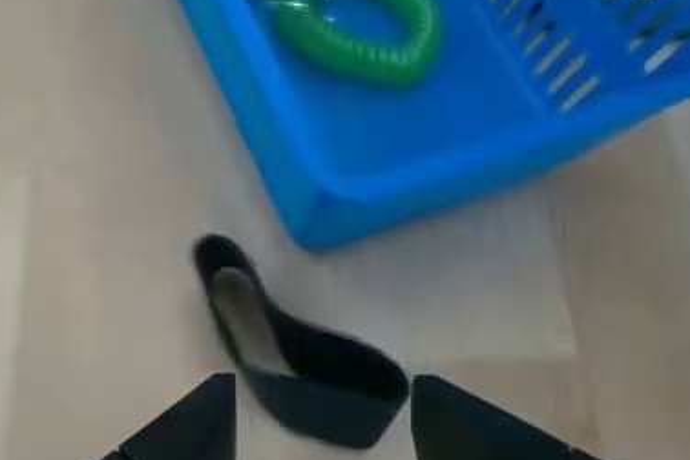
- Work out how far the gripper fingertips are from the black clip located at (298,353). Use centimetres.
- 3 centimetres
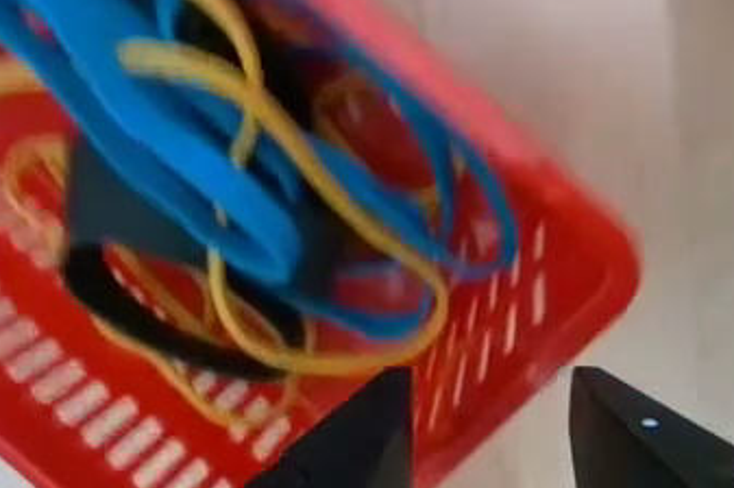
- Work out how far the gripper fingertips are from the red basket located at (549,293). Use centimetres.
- 2 centimetres
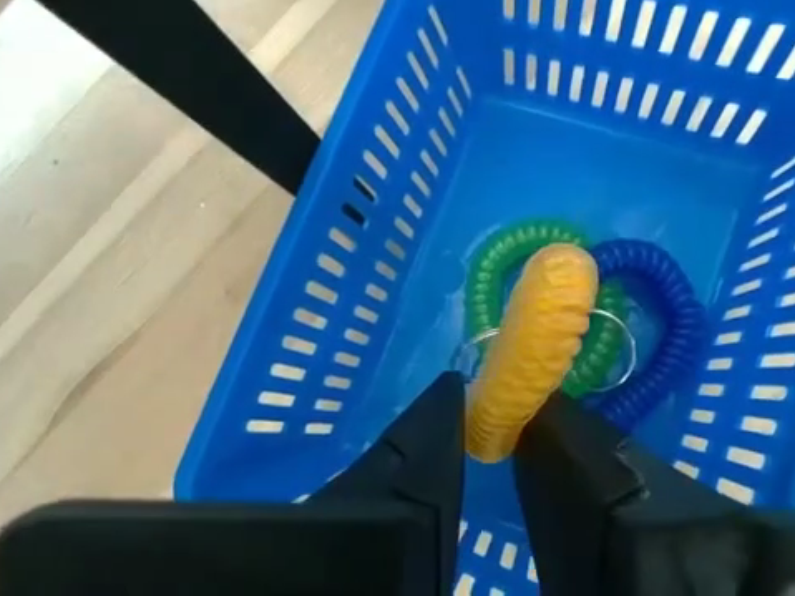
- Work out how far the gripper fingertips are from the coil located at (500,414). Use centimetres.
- 2 centimetres
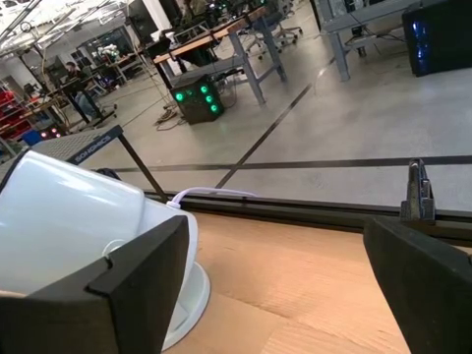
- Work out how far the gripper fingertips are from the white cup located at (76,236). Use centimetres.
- 18 centimetres
